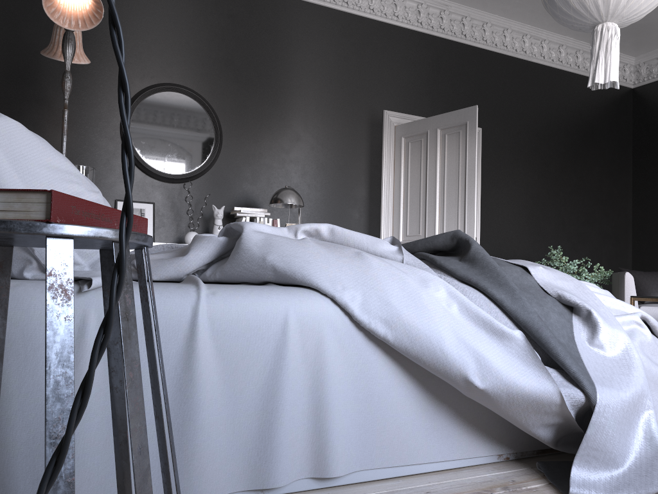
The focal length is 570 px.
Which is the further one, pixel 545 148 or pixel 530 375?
pixel 545 148

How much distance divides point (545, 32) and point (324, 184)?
12.4ft

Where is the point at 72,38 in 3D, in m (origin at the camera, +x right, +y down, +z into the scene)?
(-1.60, -1.37, 3.57)

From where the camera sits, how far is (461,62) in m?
6.84

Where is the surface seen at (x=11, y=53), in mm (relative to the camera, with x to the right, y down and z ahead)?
(-2630, -1701, 4724)

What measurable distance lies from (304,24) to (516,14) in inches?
109

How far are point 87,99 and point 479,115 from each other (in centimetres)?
442

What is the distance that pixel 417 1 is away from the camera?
6.47 metres

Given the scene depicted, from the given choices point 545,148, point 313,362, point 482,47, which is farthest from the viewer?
point 545,148

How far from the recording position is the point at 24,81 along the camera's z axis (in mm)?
4759

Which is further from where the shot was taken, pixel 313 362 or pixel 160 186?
pixel 160 186

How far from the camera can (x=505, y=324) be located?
71.5 inches

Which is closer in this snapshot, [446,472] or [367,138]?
[446,472]

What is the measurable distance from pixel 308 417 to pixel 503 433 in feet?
2.44

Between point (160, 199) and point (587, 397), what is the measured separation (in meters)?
4.33

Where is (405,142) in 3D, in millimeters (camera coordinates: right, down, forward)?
(840, -1277, 6282)

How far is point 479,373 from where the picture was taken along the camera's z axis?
66.0 inches

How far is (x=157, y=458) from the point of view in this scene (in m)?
1.44

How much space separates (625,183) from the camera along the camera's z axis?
8102 millimetres

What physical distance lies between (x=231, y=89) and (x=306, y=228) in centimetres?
389

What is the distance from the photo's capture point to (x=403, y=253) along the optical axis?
199cm

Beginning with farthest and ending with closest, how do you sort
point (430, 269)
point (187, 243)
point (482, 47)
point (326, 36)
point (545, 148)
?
point (545, 148) → point (482, 47) → point (326, 36) → point (187, 243) → point (430, 269)

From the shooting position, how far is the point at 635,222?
26.5 ft
